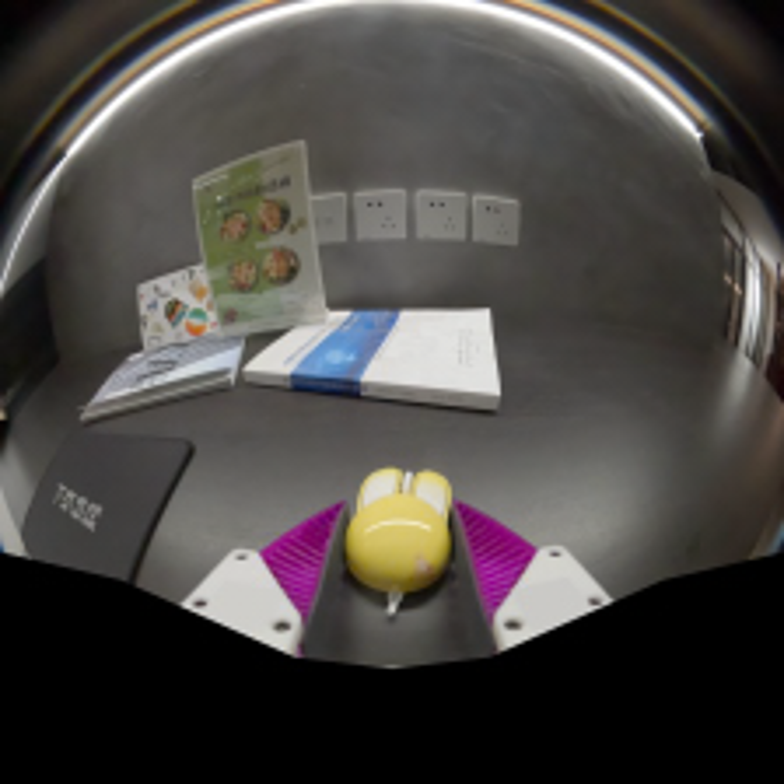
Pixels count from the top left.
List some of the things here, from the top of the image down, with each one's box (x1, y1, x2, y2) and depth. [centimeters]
green menu sign: [192, 140, 326, 336]; 38.5 cm
white wall socket: [354, 189, 406, 242]; 45.9 cm
white wall socket: [416, 189, 469, 242]; 45.9 cm
white wall socket: [312, 192, 346, 245]; 45.3 cm
white wall socket: [472, 196, 522, 245]; 45.8 cm
white card with pictures: [136, 266, 217, 350]; 48.2 cm
white and blue book: [242, 308, 500, 410]; 35.0 cm
white and blue book: [80, 332, 245, 424]; 37.3 cm

